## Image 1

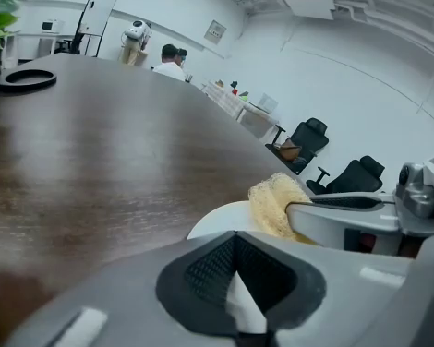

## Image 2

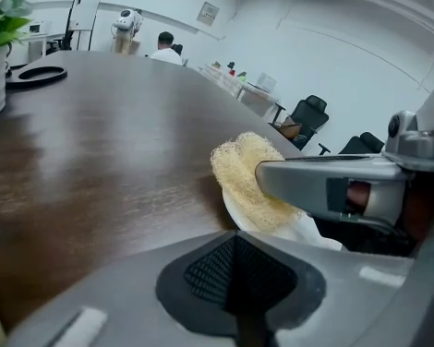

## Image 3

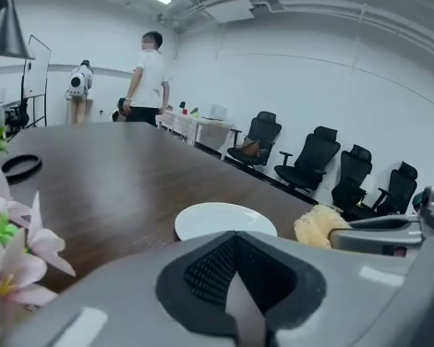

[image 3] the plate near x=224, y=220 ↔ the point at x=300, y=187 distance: 1.410 metres
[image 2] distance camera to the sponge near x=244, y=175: 0.120 metres
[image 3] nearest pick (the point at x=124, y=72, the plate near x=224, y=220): the plate near x=224, y=220
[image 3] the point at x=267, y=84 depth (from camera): 1.850 metres
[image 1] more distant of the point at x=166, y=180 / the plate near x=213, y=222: the point at x=166, y=180
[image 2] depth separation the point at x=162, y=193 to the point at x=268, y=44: 1.716 metres
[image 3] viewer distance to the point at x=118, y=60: 2.335 metres
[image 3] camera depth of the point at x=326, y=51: 1.174 metres
